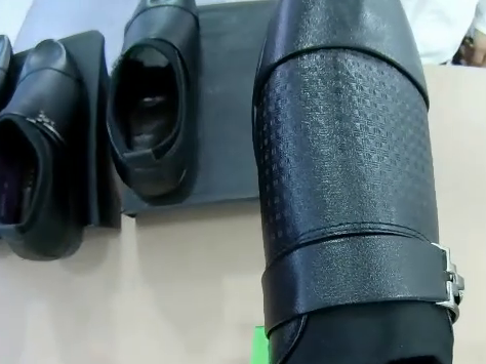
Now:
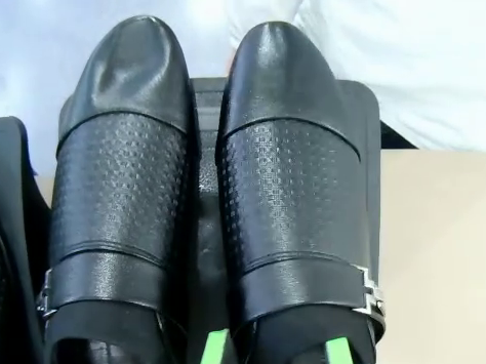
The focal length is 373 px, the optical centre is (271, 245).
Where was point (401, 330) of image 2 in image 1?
hidden
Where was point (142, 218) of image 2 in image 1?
[170, 31]
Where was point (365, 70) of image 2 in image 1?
hidden
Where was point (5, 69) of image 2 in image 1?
hidden
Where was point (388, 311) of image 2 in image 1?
hidden
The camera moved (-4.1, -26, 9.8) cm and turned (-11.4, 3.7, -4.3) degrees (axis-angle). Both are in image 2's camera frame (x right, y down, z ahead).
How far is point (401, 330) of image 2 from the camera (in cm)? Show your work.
Same point in image 1: hidden, so can't triangulate
Estimated depth ≈ 33.7 cm
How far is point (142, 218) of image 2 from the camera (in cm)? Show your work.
Same point in image 1: (170, 31)
Lens distortion: too large to triangulate
Estimated depth ≈ 16.0 cm
